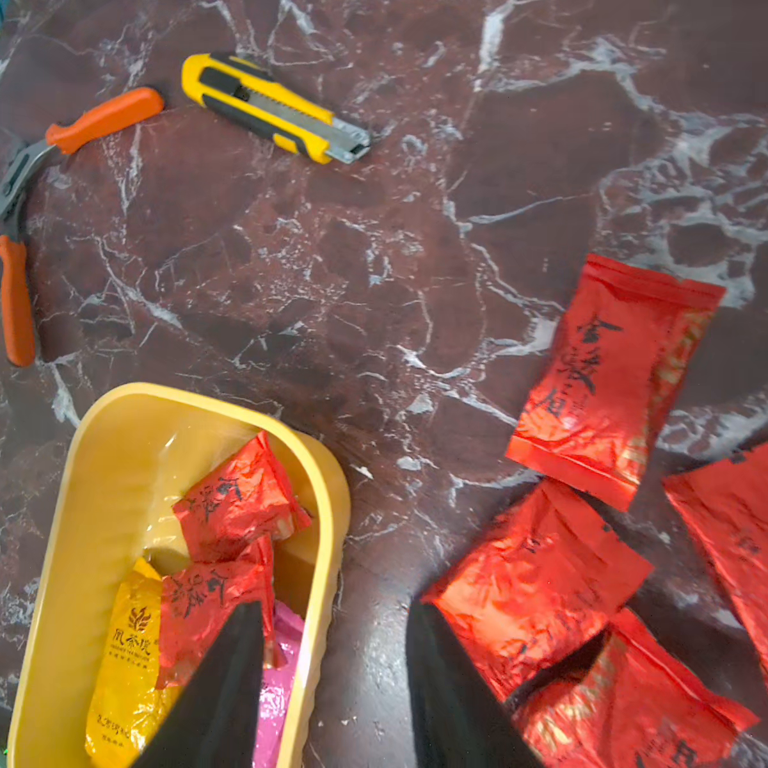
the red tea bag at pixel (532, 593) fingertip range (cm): 14.3
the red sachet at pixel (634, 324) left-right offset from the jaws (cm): 13.2 to the right
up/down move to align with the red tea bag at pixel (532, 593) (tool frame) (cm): 8.3 down
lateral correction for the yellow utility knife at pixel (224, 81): left
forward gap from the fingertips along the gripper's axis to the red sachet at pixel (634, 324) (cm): 11.8
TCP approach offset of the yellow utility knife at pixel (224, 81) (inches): 11.0
